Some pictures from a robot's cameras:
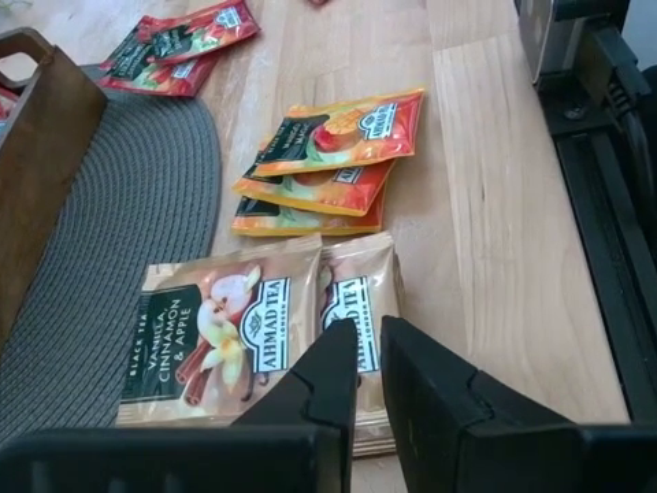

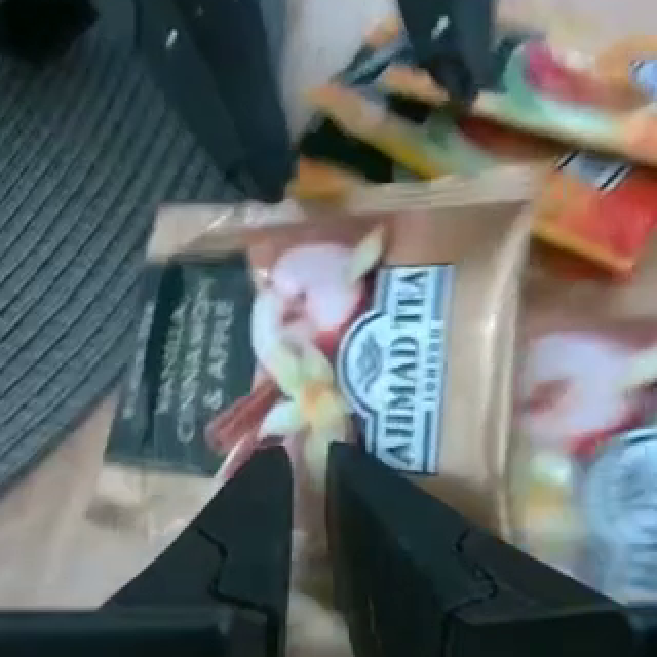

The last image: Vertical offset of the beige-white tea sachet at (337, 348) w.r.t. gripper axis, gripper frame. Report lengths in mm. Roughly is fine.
up 19 mm
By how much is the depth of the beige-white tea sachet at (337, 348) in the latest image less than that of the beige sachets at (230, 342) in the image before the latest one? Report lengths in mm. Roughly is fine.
37 mm
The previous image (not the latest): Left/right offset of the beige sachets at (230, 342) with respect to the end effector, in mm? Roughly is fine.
left 40 mm
